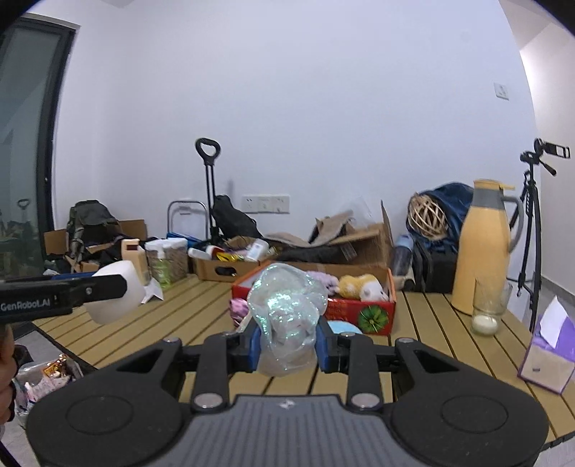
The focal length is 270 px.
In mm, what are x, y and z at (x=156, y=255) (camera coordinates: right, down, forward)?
(-386, -13, 721)

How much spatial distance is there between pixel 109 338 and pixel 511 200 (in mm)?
881

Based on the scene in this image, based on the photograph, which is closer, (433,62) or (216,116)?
(433,62)

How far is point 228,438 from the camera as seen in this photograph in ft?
0.134

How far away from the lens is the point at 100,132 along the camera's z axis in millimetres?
1477

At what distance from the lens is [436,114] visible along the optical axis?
0.975m

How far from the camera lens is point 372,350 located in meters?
0.090

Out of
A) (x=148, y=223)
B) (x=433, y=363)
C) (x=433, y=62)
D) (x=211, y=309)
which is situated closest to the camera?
(x=433, y=363)

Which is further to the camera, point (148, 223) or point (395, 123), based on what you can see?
point (148, 223)

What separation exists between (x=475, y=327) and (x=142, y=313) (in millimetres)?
724

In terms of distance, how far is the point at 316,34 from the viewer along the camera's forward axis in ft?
3.320

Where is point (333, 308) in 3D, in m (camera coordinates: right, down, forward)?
(0.081, 0.087, 0.470)

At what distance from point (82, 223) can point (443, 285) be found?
1858 mm

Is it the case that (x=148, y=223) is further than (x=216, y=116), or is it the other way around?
(x=148, y=223)

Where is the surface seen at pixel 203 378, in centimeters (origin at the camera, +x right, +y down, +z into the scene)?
(-2.3, 3.2, 6.5)

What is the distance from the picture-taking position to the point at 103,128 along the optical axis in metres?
1.463

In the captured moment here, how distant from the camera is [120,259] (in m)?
0.995

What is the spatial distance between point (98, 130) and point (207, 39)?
42.25 inches

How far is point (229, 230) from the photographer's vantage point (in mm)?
1131

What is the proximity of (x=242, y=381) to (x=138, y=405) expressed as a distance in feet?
1.094

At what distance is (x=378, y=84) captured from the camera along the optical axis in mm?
1015

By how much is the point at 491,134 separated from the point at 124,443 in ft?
4.879

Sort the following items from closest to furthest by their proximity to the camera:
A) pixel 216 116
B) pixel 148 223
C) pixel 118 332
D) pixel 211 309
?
pixel 118 332 → pixel 211 309 → pixel 216 116 → pixel 148 223
